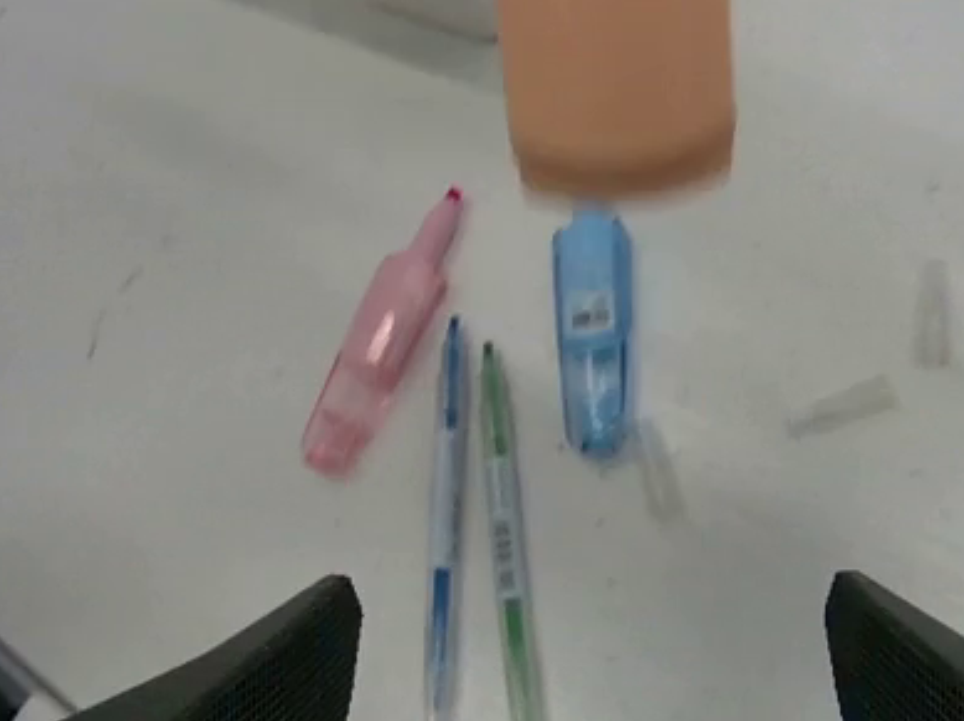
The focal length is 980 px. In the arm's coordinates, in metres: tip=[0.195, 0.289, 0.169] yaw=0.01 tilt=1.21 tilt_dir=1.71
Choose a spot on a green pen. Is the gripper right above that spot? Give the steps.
Green pen: at (514, 603)
Spot straight below the gripper: (767, 676)
Offset right in the image ≈ -0.080 m
Offset up in the image ≈ 0.026 m
Image right, in the arm's axes = (cos(yaw), sin(yaw)) = (cos(0.01), sin(0.01)) = (1.000, 0.010)
Image up, in the arm's axes = (-sin(yaw), cos(yaw)) = (-0.010, 1.000)
Move = offset right × image right + offset up × image up = -0.080 × (1.000, 0.010) + 0.026 × (-0.010, 1.000) = (-0.080, 0.025) m
New position = tip + move = (0.195, 0.289) + (-0.080, 0.025) = (0.115, 0.314) m
Length of the move = √((-0.080)² + 0.025²) = 0.084 m
Lined up (within 0.02 m)? 0.084 ≥ 0.02, so no
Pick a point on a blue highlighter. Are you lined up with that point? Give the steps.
Blue highlighter: at (591, 249)
Spot straight below the gripper: (767, 676)
Offset right in the image ≈ -0.050 m
Offset up in the image ≈ 0.144 m
Image right, in the arm's axes = (cos(yaw), sin(yaw)) = (cos(0.01), sin(0.01)) = (1.000, 0.010)
Image up, in the arm's axes = (-sin(yaw), cos(yaw)) = (-0.010, 1.000)
Move = offset right × image right + offset up × image up = -0.050 × (1.000, 0.010) + 0.144 × (-0.010, 1.000) = (-0.051, 0.143) m
New position = tip + move = (0.195, 0.289) + (-0.051, 0.143) = (0.144, 0.432) m
Length of the move = √((-0.051)² + 0.143²) = 0.152 m
Lined up (within 0.02 m)? 0.152 ≥ 0.02, so no
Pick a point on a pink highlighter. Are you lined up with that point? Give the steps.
Pink highlighter: at (392, 318)
Spot straight below the gripper: (767, 676)
Offset right in the image ≈ -0.126 m
Offset up in the image ≈ 0.129 m
Image right, in the arm's axes = (cos(yaw), sin(yaw)) = (cos(0.01), sin(0.01)) = (1.000, 0.010)
Image up, in the arm's axes = (-sin(yaw), cos(yaw)) = (-0.010, 1.000)
Move = offset right × image right + offset up × image up = -0.126 × (1.000, 0.010) + 0.129 × (-0.010, 1.000) = (-0.127, 0.128) m
New position = tip + move = (0.195, 0.289) + (-0.127, 0.128) = (0.068, 0.417) m
Length of the move = √((-0.127)² + 0.128²) = 0.180 m
Lined up (within 0.02 m)? 0.180 ≥ 0.02, so no
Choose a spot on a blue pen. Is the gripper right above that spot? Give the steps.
Blue pen: at (442, 660)
Spot straight below the gripper: (767, 676)
Offset right in the image ≈ -0.106 m
Offset up in the image ≈ 0.008 m
Image right, in the arm's axes = (cos(yaw), sin(yaw)) = (cos(0.01), sin(0.01)) = (1.000, 0.010)
Image up, in the arm's axes = (-sin(yaw), cos(yaw)) = (-0.010, 1.000)
Move = offset right × image right + offset up × image up = -0.106 × (1.000, 0.010) + 0.008 × (-0.010, 1.000) = (-0.106, 0.007) m
New position = tip + move = (0.195, 0.289) + (-0.106, 0.007) = (0.089, 0.296) m
Length of the move = √((-0.106)² + 0.007²) = 0.106 m
Lined up (within 0.02 m)? 0.106 ≥ 0.02, so no
